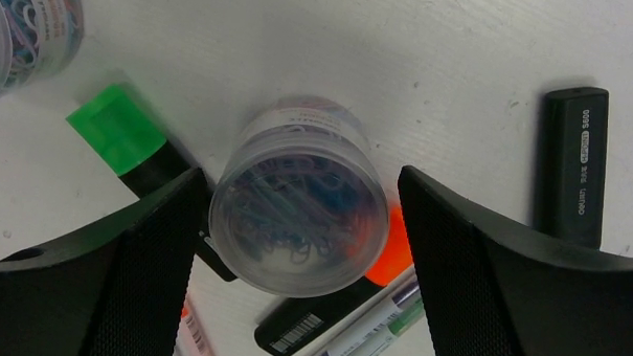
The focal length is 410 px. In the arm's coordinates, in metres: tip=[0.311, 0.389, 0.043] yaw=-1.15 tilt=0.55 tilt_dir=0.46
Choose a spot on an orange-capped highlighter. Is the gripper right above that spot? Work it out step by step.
Orange-capped highlighter: at (299, 320)
Spot straight below the gripper: (302, 166)
Gap right in the picture ≈ -0.002 m
Gap up in the picture ≈ -0.093 m
Picture right, in the arm's axes = (cos(yaw), sin(yaw)) = (cos(-1.15), sin(-1.15)) = (0.408, -0.913)
Picture up, in the arm's axes = (-sin(yaw), cos(yaw)) = (0.913, 0.408)
Move = gap right × picture right + gap up × picture up = -0.002 × (0.408, -0.913) + (-0.093) × (0.913, 0.408) = (-0.086, -0.036) m
New position = tip + move = (0.311, 0.389) + (-0.086, -0.036) = (0.225, 0.353) m
Distance to move = √((-0.086)² + (-0.036)²) = 0.093 m
Lined up (within 0.02 m)? 0.093 ≥ 0.02, so no
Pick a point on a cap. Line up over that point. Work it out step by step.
Cap: at (108, 121)
Spot straight below the gripper: (302, 166)
Gap right in the picture ≈ -0.076 m
Gap up in the picture ≈ 0.011 m
Picture right, in the arm's axes = (cos(yaw), sin(yaw)) = (cos(-1.15), sin(-1.15)) = (0.408, -0.913)
Picture up, in the arm's axes = (-sin(yaw), cos(yaw)) = (0.913, 0.408)
Move = gap right × picture right + gap up × picture up = -0.076 × (0.408, -0.913) + 0.011 × (0.913, 0.408) = (-0.021, 0.074) m
New position = tip + move = (0.311, 0.389) + (-0.021, 0.074) = (0.290, 0.463) m
Distance to move = √((-0.021)² + 0.074²) = 0.077 m
Lined up before moving (within 0.02 m)? 0.077 ≥ 0.02, so no
